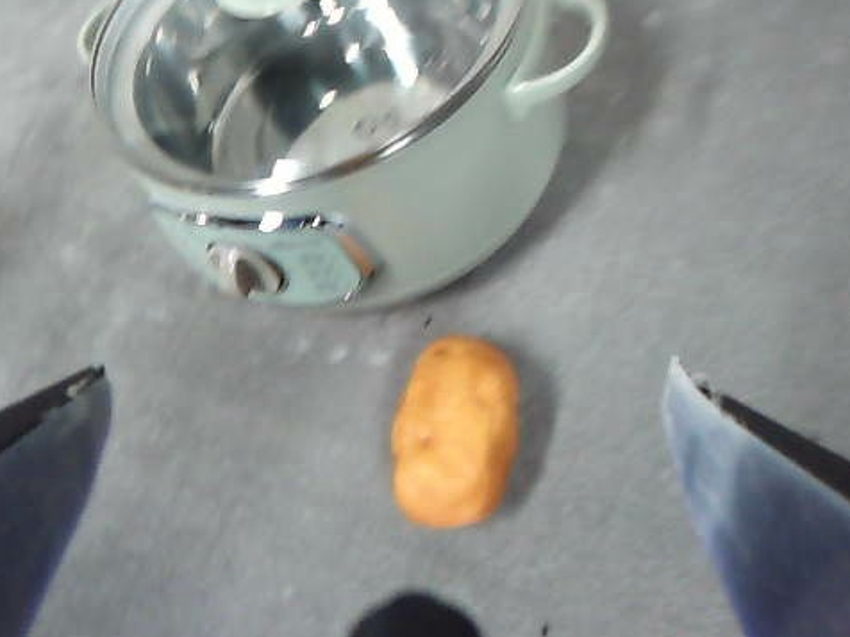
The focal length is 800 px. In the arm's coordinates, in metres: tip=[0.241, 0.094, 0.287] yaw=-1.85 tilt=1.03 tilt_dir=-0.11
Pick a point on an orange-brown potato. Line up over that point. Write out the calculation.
Orange-brown potato: pixel (456, 421)
Going straight down, the gripper lands: below the picture
Error right in the picture ≈ -0.034 m
Error up in the picture ≈ 0.097 m
Picture right, in the arm's axes = (cos(yaw), sin(yaw)) = (cos(-1.85), sin(-1.85)) = (-0.276, -0.961)
Picture up, in the arm's axes = (-sin(yaw), cos(yaw)) = (0.961, -0.276)
Move = error right × picture right + error up × picture up = -0.034 × (-0.276, -0.961) + 0.097 × (0.961, -0.276) = (0.103, 0.006) m
Goal = tip + move = (0.241, 0.094) + (0.103, 0.006) = (0.344, 0.100) m
Distance to move = √(0.103² + 0.006²) = 0.103 m
Lined up to begin with (within 0.02 m)? 0.103 ≥ 0.02, so no
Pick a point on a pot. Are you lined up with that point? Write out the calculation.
Pot: pixel (329, 106)
Going straight down, the gripper lands: below the picture
Error right in the picture ≈ -0.117 m
Error up in the picture ≈ 0.334 m
Picture right, in the arm's axes = (cos(yaw), sin(yaw)) = (cos(-1.85), sin(-1.85)) = (-0.276, -0.961)
Picture up, in the arm's axes = (-sin(yaw), cos(yaw)) = (0.961, -0.276)
Move = error right × picture right + error up × picture up = -0.117 × (-0.276, -0.961) + 0.334 × (0.961, -0.276) = (0.353, 0.020) m
Goal = tip + move = (0.241, 0.094) + (0.353, 0.020) = (0.594, 0.114) m
Distance to move = √(0.353² + 0.020²) = 0.354 m
Lined up (within 0.02 m)? 0.354 ≥ 0.02, so no
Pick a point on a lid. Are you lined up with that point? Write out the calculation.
Lid: pixel (277, 75)
Going straight down, the gripper lands: below the picture
Error right in the picture ≈ -0.141 m
Error up in the picture ≈ 0.336 m
Picture right, in the arm's axes = (cos(yaw), sin(yaw)) = (cos(-1.85), sin(-1.85)) = (-0.276, -0.961)
Picture up, in the arm's axes = (-sin(yaw), cos(yaw)) = (0.961, -0.276)
Move = error right × picture right + error up × picture up = -0.141 × (-0.276, -0.961) + 0.336 × (0.961, -0.276) = (0.362, 0.043) m
Goal = tip + move = (0.241, 0.094) + (0.362, 0.043) = (0.603, 0.137) m
Distance to move = √(0.362² + 0.043²) = 0.365 m
Lined up (within 0.02 m)? 0.365 ≥ 0.02, so no
